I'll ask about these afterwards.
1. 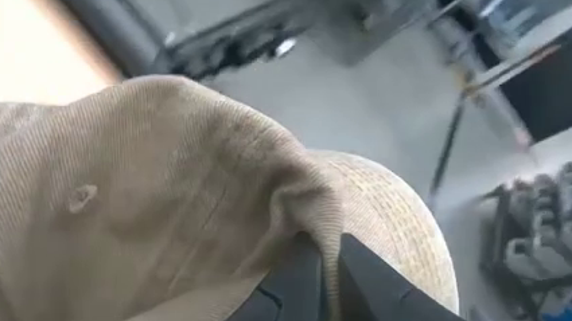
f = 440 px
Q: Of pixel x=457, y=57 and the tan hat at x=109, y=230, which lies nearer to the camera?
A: The tan hat at x=109, y=230
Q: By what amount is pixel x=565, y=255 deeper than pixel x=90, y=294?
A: Around 234.7 cm
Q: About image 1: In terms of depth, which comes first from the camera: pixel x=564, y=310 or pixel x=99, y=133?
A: Pixel x=99, y=133
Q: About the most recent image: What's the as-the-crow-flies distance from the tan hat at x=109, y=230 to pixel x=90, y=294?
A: Around 1.9 cm
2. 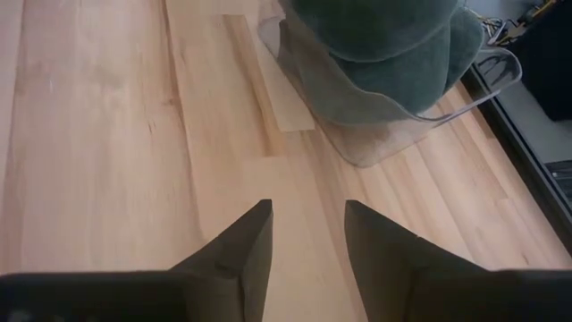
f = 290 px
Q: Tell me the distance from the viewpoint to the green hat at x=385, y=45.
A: Around 25.0 cm
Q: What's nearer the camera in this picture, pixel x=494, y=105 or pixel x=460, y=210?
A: Pixel x=460, y=210
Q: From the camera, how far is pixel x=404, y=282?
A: Around 6.4 cm
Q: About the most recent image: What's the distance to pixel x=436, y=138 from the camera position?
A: Around 35.3 cm
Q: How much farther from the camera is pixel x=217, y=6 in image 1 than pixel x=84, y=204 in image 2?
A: 180.0 cm
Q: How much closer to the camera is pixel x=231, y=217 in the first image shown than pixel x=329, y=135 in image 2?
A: 20.3 cm
